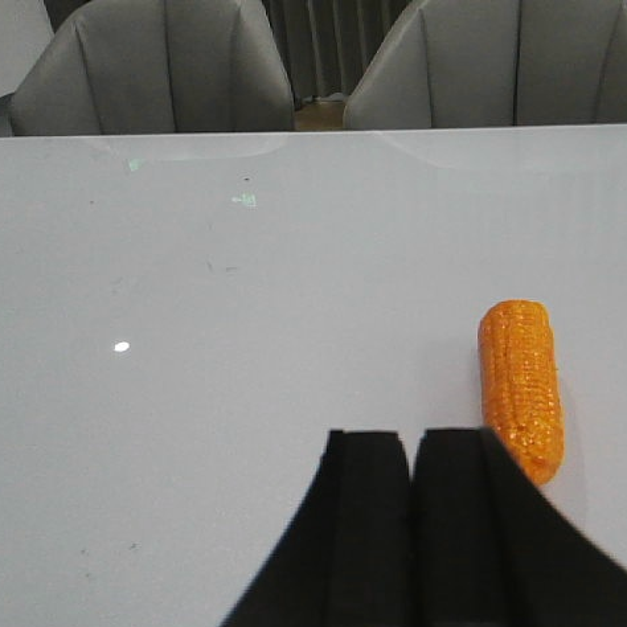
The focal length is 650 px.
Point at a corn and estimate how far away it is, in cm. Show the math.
Position in the image: (520, 385)
Endpoints: (481, 398), (559, 389)
Apparent span = sqrt((559 - 481)**2 + (398 - 389)**2) = 79 px
True span ~ 4.0 cm
Depth = focal length * true span / apparent span = 650 * 4.0 / 79 = 32.9 cm
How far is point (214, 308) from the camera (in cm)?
48.8
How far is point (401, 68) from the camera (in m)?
0.96
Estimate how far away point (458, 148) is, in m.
0.78
